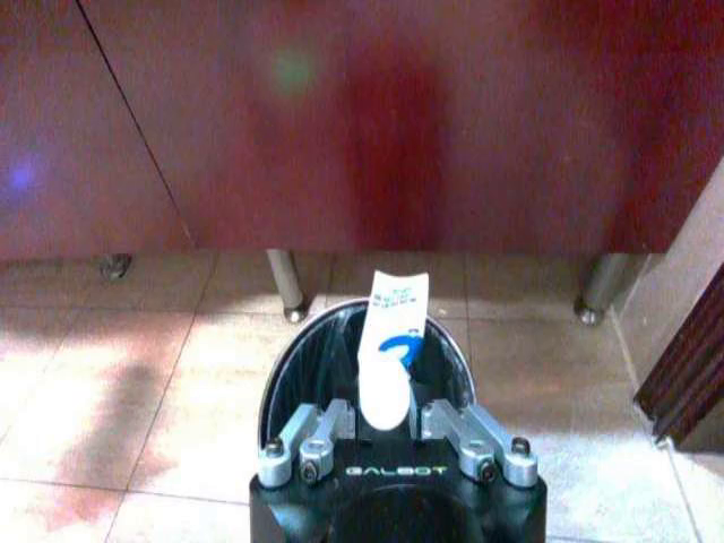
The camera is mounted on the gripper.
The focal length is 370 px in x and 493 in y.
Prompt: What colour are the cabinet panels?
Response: Dark red

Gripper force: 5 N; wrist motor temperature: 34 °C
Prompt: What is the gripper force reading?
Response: The gripper force reading is 5 N.

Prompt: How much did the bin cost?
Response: I can't tell the bin's price from a photo.

Prompt: Give me the depth of the bin @ 296,372. [cm] Leave out the unit.
Response: 44.0

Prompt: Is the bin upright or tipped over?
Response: Upright

Prompt: Need to know the nearer one: the spot at 110,199 or the spot at 69,93.
Response: spot at 69,93

Prompt: Depth estimate for the spot at 550,434, please. [cm] Leave out the unit.
Response: 61.2

